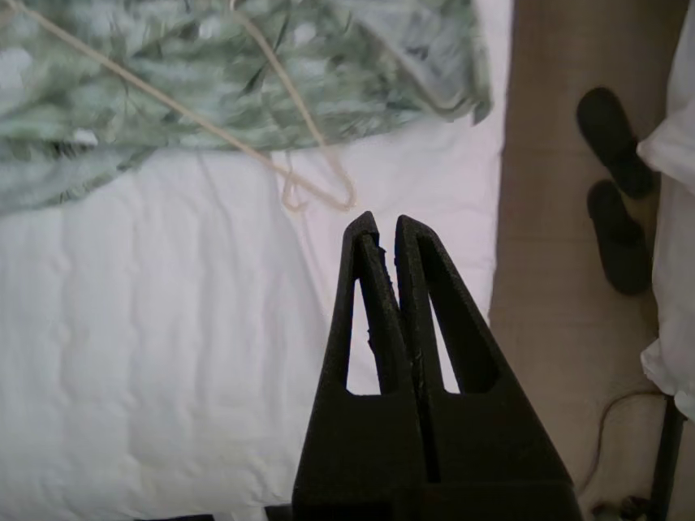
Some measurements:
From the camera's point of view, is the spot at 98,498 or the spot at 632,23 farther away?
The spot at 632,23 is more distant.

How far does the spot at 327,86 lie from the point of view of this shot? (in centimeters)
49.2 cm from the camera.

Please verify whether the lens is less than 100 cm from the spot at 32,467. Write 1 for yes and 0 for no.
1

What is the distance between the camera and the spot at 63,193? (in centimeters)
Somewhere near 48.4 cm.

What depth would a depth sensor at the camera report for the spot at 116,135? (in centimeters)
It's about 47.3 cm away.

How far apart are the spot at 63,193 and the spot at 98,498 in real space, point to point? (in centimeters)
Roughly 29.9 cm.

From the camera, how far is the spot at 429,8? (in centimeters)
Somewhere near 48.4 cm.

